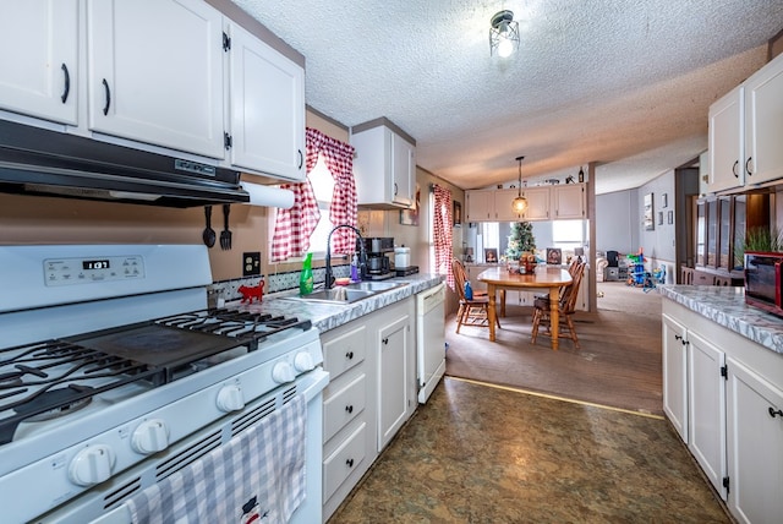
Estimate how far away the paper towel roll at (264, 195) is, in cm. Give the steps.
Opposite edges: (242, 189), (294, 195)
Actual size ≈ 23.6 cm
Size in pixels = √((294 − 242)² + (195 − 189)²) = 52 px
Focal length ≈ 340 px
Depth = focal length × actual size ÷ size in pixels = 340 × 23.6 ÷ 52 = 154.3 cm
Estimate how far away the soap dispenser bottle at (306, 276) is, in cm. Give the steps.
Opposite edges: (306, 253), (306, 295)
Actual size ≈ 23.8 cm
Size in pixels = 295 − 253 = 42 px
Depth = focal length × actual size ÷ size in pixels = 340 × 23.8 ÷ 42 = 192.7 cm
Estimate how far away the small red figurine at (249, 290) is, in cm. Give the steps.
Opposite edges: (238, 291), (264, 291)
Actual size ≈ 12.6 cm
Size in pixels = 264 − 238 = 26 px
Depth = focal length × actual size ÷ size in pixels = 340 × 12.6 ÷ 26 = 164.8 cm
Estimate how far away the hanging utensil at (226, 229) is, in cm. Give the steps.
Opposite edges: (225, 204), (225, 250)
Actual size ≈ 22.7 cm
Size in pixels = 250 − 204 = 46 px
Depth = focal length × actual size ÷ size in pixels = 340 × 22.7 ÷ 46 = 167.8 cm
